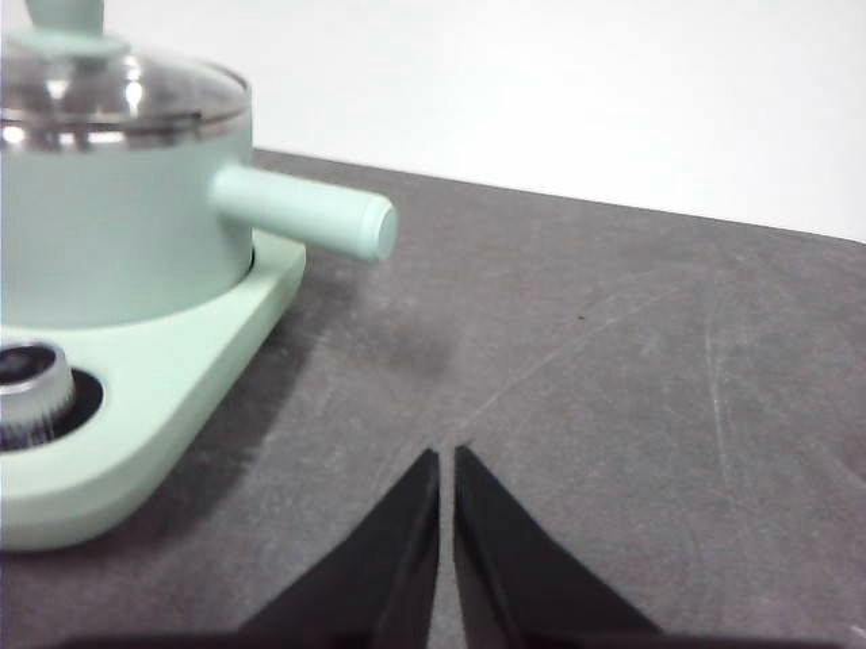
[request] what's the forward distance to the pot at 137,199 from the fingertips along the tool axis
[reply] Close to 15.5cm.
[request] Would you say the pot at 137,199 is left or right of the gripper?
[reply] Should be left.
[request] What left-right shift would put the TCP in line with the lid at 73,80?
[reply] Probably 15.8cm left.
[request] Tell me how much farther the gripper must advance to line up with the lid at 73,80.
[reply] It's 17.7cm.
